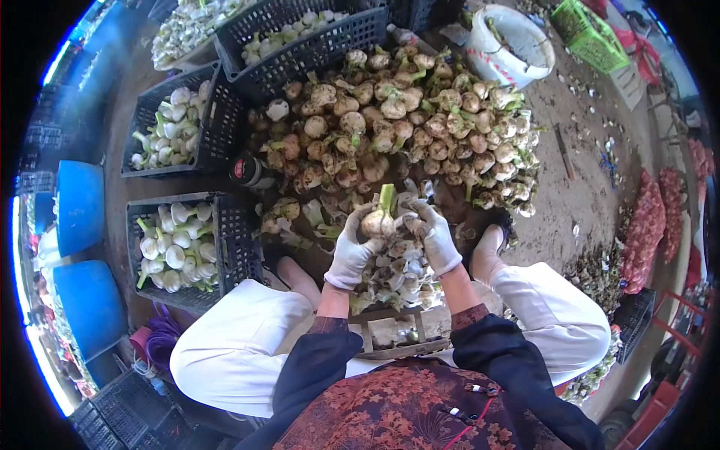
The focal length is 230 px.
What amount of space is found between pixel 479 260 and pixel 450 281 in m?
0.246

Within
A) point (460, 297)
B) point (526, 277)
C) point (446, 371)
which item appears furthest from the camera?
point (526, 277)

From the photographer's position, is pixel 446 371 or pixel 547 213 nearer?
pixel 446 371

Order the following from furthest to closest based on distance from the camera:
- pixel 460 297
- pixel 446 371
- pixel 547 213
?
pixel 547 213, pixel 460 297, pixel 446 371

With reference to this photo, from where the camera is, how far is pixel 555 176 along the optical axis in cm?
63.9

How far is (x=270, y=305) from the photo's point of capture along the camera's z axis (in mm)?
460

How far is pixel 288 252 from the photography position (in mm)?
658

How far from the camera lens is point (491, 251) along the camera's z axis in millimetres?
571

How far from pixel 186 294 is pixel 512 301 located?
881 mm

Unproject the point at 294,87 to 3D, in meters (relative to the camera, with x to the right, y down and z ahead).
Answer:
(-0.206, -0.387, 0.524)

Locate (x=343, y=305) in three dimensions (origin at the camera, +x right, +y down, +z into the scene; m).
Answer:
(-0.045, 0.129, 0.382)

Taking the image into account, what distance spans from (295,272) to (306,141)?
1.116ft

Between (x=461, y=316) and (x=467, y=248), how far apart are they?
32.7 cm

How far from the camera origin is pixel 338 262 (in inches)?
15.25

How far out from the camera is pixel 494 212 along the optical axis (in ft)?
2.020

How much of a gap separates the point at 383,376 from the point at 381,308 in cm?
39.1

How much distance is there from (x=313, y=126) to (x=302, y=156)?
92mm

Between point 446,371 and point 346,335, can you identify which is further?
point 346,335

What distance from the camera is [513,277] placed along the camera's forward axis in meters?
0.459

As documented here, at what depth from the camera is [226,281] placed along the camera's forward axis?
0.457m

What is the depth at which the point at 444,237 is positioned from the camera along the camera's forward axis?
1.217 feet

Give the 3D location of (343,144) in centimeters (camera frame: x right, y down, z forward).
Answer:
(-6.1, -19.5, 50.4)

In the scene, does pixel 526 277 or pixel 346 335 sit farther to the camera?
pixel 526 277
